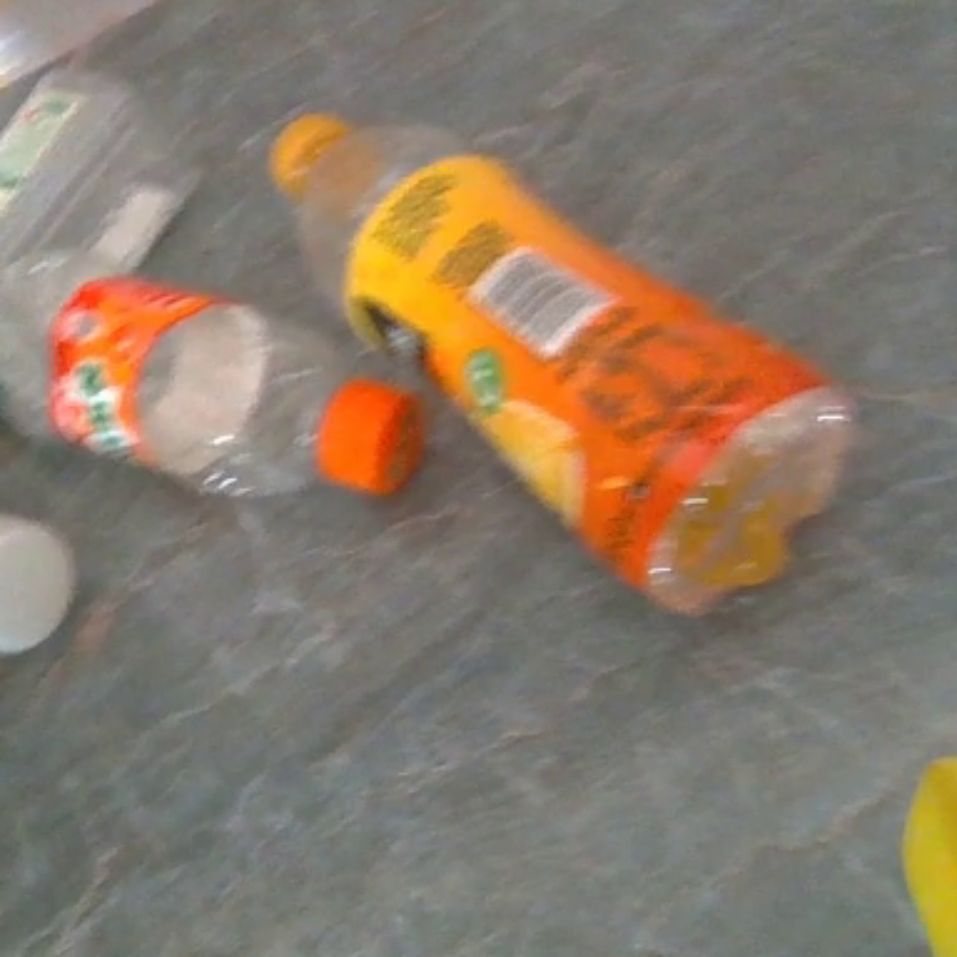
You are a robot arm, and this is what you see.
Approaching the orange-labelled bottle seen at (571, 382) to sweep it over to the green-labelled bottle seen at (48, 173): come at it from the left or right, in camera terms? Answer: Right.
If a spotlight sweeping sideways lit the orange-labelled bottle seen at (571, 382) first and then the green-labelled bottle seen at (48, 173), which way was it moving, right or left? Answer: Left.
Would turning the camera right swing it toward or away from the red-labelled bottle seen at (198, 397)? Answer: Away from.
To group a napkin with the red-labelled bottle seen at (198, 397), which side of the photo, left or right, should it be placed on? Answer: Left.
